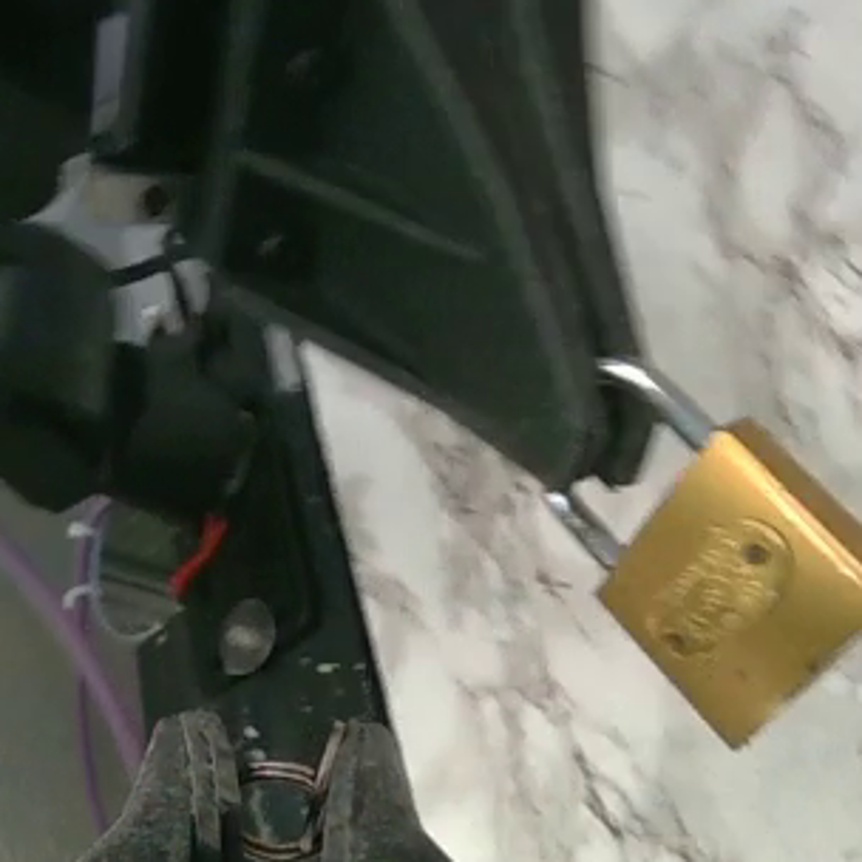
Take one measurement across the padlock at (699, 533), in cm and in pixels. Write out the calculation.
True size ≈ 3.4 cm
Edges: (615, 617), (784, 449)
Size in pixels = sqrt((784 - 615)^2 + (617 - 449)^2) = 238 px
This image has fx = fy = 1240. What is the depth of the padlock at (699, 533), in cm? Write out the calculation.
Depth = focal length * true size / size in pixels = 1240 * 3.4 / 238 = 17.7 cm
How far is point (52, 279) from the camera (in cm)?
44.0
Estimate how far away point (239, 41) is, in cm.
19.4
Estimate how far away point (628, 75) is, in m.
0.415
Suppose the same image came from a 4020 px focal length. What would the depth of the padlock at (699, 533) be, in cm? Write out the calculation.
Depth = focal length * true size / size in pixels = 4020 * 3.4 / 238 = 57.4 cm
